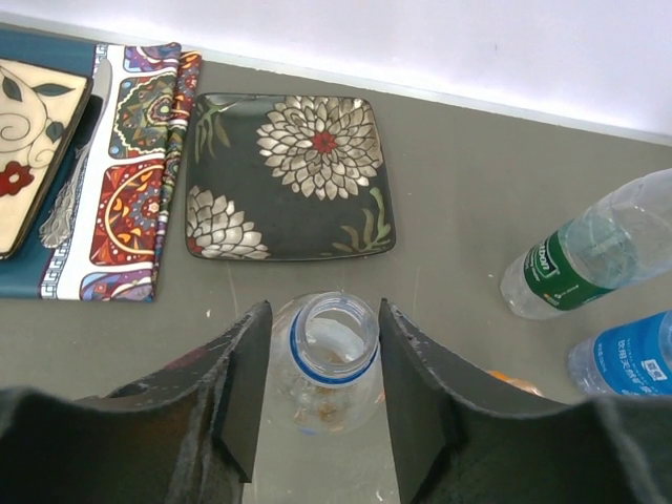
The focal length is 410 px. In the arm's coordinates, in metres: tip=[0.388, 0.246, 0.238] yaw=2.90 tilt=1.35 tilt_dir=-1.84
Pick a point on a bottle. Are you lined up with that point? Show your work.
Bottle: pixel (616, 246)
Going straight down, the gripper lands at: (294, 399)
Offset right in the image ≈ 0.207 m
Offset up in the image ≈ 0.083 m
Image right, in the arm's axes = (cos(yaw), sin(yaw)) = (cos(2.90), sin(2.90)) = (-0.971, 0.239)
Image up, in the arm's axes = (-sin(yaw), cos(yaw)) = (-0.239, -0.971)
Move = offset right · image right + offset up · image up = 0.207 · (-0.971, 0.239) + 0.083 · (-0.239, -0.971) = (-0.221, -0.031) m
Goal = tip + move = (0.388, 0.246) + (-0.221, -0.031) = (0.167, 0.215) m
Length of the move = √((-0.221)² + (-0.031)²) = 0.223 m
Lined up (within 0.02 m)? 0.223 ≥ 0.02, so no
